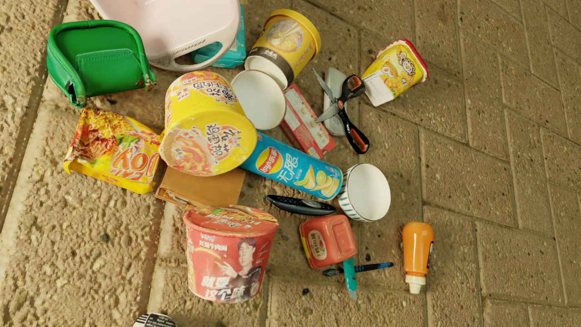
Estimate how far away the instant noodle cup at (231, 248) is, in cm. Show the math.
Opposite edges: (231, 205), (231, 302)
True size: about 14.3 cm
Apparent size = 302 - 205 = 97 px
Focal length: about 420 px
Depth = focal length * true size / apparent size = 420 * 14.3 / 97 = 61.9 cm
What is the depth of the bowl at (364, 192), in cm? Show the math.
Opposite edges: (364, 162), (364, 221)
True size: about 11.8 cm
Apparent size = 221 - 162 = 59 px
Depth = focal length * true size / apparent size = 420 * 11.8 / 59 = 84.0 cm
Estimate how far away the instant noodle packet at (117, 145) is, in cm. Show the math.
Opposite edges: (73, 137), (158, 162)
True size: about 13.2 cm
Apparent size = sqrt((158 - 73)^2 + (162 - 137)^2) = 89 px
Depth = focal length * true size / apparent size = 420 * 13.2 / 89 = 62.3 cm
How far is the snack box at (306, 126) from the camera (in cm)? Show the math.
Opposite edges: (284, 92), (326, 153)
True size: about 14.7 cm
Apparent size = sqrt((326 - 284)^2 + (153 - 92)^2) = 74 px
Depth = focal length * true size / apparent size = 420 * 14.7 / 74 = 83.4 cm
